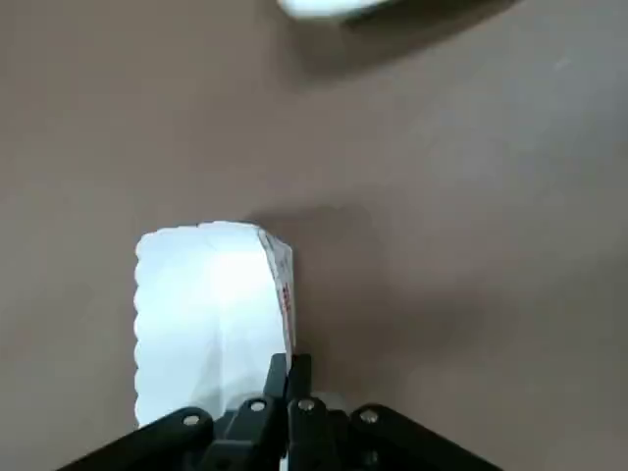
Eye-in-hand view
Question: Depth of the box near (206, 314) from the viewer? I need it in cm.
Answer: 17.6

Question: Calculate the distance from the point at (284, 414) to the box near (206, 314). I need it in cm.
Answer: 7.4

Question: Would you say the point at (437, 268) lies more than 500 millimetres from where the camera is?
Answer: No

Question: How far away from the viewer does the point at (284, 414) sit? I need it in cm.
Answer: 11.7

